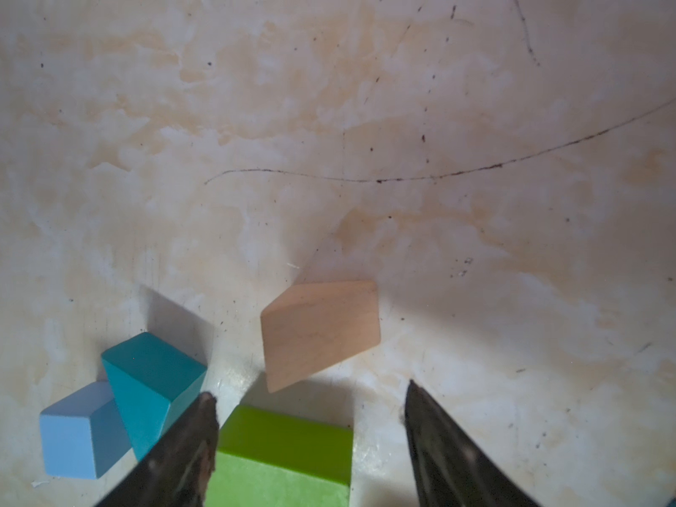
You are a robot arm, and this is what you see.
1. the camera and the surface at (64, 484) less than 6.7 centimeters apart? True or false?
false
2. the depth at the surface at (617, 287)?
12.7 centimeters
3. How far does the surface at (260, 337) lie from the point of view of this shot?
14.4 centimeters
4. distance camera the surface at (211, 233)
14.2 centimeters
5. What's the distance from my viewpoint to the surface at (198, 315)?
14.7 centimeters
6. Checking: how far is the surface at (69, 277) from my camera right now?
15.3 centimeters
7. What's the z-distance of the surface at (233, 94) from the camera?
13.6 centimeters
